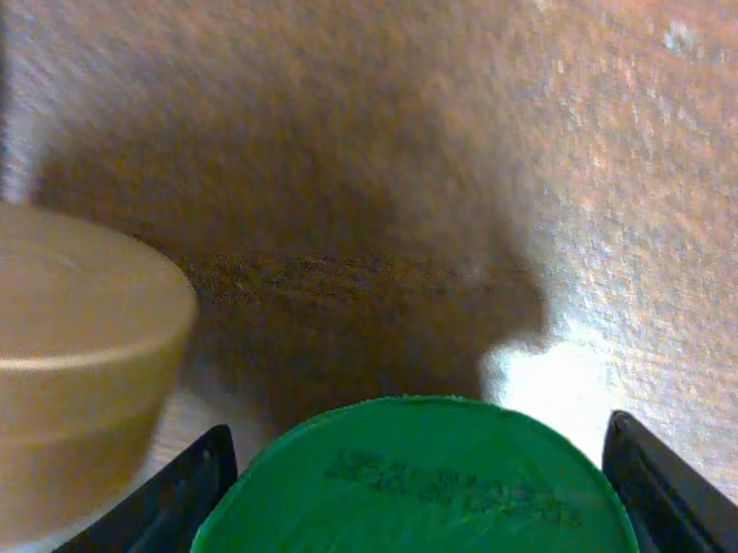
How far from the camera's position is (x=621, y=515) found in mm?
75

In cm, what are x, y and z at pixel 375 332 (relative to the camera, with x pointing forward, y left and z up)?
(10.4, -0.2, -1.2)

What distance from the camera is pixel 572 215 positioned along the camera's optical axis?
9.8 centimetres

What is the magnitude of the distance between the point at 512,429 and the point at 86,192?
85 millimetres

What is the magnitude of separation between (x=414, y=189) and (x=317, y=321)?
0.033 metres

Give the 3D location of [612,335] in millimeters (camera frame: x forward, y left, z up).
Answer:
(108, -55, -13)

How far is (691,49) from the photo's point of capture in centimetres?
8.8

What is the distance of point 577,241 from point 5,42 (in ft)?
0.347

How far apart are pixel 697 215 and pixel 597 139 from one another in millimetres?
30

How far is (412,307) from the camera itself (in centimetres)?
10.3

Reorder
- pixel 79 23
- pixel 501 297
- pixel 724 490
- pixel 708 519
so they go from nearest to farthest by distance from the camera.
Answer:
1. pixel 708 519
2. pixel 79 23
3. pixel 501 297
4. pixel 724 490

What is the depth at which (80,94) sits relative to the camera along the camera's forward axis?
86mm

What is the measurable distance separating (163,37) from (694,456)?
150mm

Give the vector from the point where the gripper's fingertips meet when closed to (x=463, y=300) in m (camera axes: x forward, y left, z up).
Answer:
(0.008, -0.013, 0.029)

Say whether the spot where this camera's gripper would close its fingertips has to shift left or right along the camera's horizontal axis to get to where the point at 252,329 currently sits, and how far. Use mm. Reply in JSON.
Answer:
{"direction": "left", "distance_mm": 30}

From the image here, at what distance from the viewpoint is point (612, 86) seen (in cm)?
9.0

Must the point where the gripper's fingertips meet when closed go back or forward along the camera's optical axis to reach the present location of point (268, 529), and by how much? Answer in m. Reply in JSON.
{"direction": "back", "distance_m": 0.022}

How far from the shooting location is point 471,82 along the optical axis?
8.9 centimetres

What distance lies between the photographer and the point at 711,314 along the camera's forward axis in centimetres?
10.8

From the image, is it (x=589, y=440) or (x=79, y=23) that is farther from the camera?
(x=589, y=440)

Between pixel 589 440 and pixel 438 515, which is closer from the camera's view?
pixel 438 515

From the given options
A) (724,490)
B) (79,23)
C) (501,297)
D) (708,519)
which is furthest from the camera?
(724,490)

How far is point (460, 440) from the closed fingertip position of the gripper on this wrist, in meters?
0.016

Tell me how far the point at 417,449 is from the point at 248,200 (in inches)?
2.10

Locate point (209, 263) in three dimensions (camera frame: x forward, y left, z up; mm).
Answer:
(97, 30, 2)

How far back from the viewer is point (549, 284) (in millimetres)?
103
